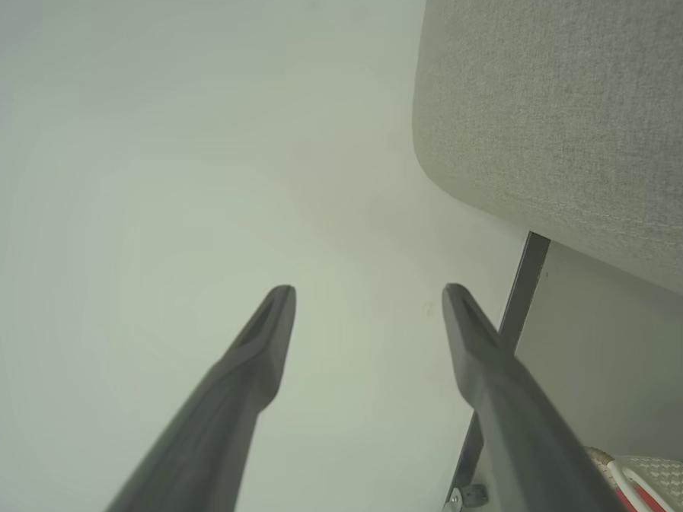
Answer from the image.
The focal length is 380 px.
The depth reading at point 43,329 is 64.5 centimeters.
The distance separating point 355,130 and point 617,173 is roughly 45.6 centimeters.
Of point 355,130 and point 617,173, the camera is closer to point 617,173.
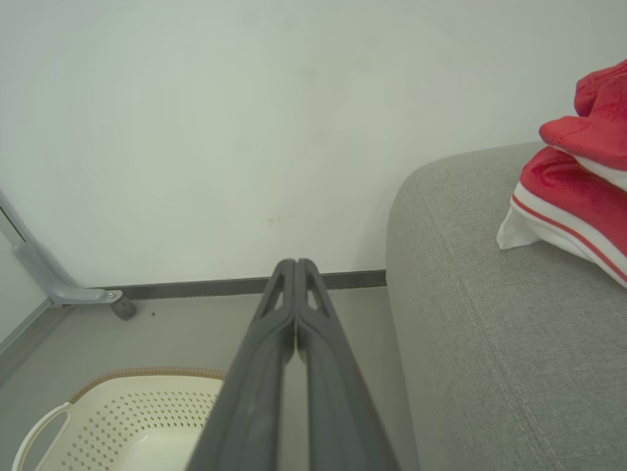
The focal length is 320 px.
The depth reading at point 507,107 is 52.6 centimeters.
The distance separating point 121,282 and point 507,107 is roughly 94.9 centimeters.
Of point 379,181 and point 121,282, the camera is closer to point 379,181.
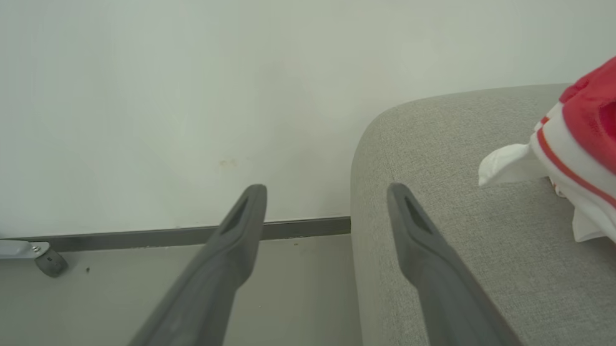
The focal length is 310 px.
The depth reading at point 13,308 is 64.0 centimeters.
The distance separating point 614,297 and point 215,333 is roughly 19.9 centimeters.
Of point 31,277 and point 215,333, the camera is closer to point 215,333.
